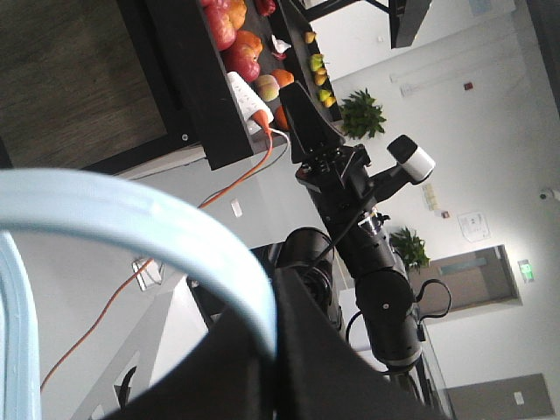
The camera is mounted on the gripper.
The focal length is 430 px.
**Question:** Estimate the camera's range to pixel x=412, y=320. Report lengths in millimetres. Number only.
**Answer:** 476

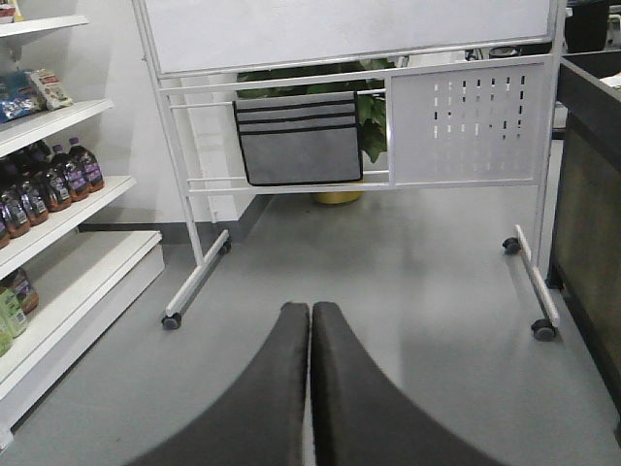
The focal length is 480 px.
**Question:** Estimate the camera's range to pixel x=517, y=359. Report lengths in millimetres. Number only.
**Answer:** 1195

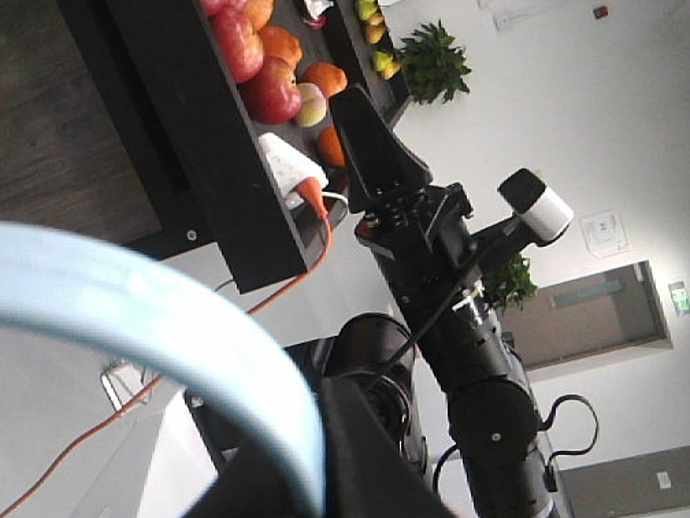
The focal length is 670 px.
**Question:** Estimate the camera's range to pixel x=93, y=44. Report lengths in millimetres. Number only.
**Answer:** 838

